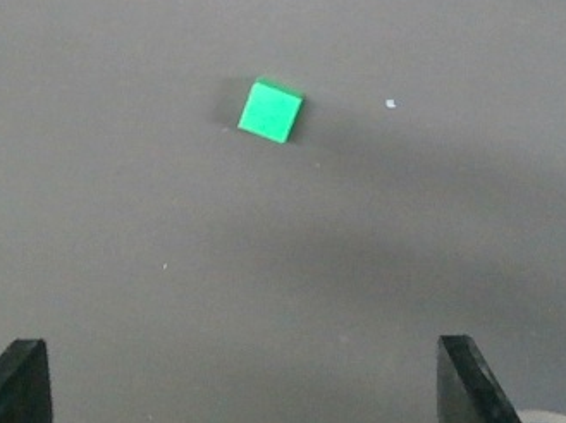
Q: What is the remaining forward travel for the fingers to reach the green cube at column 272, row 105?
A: 33.7 centimeters
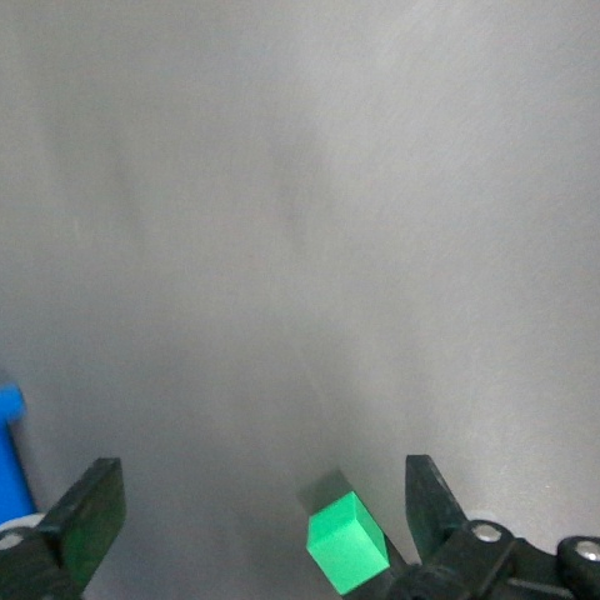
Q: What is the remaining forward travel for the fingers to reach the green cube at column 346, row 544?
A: 8.6 centimeters
